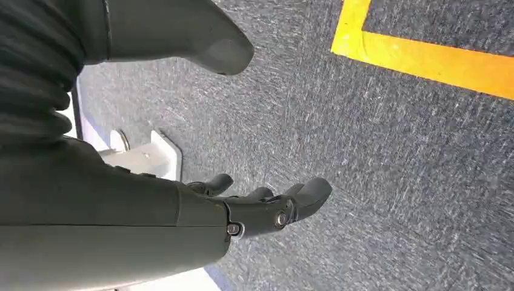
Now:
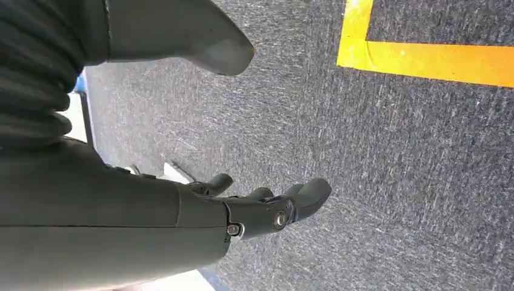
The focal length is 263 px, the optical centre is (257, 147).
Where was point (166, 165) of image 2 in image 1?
[153, 132]
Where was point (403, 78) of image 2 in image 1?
[392, 73]
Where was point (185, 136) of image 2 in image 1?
[175, 105]
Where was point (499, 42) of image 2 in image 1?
[485, 49]
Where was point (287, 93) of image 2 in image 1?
[279, 74]
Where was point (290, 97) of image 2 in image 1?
[282, 78]
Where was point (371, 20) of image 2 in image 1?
[370, 10]
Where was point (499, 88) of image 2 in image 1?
[477, 94]
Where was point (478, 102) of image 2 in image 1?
[457, 104]
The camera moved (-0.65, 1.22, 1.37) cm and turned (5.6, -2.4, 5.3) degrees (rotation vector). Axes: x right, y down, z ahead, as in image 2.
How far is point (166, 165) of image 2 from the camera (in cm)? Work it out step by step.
Same point in image 1: (153, 132)
Lens distortion: small
Corrected for the turn = (153, 132) rotated by (-5.6, 2.4, -5.3) degrees = (166, 167)
Disparity in y = 167 − 165 = 2 px, too small to triangulate
Depth ≈ 143.2 cm
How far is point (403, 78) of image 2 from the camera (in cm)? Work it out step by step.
Same point in image 1: (392, 73)
Lens distortion: small
Corrected for the turn = (392, 73) rotated by (-5.6, 2.4, -5.3) degrees = (396, 86)
Disparity in y = 86 − 78 = 8 px, too small to triangulate
Depth ≈ 52.4 cm
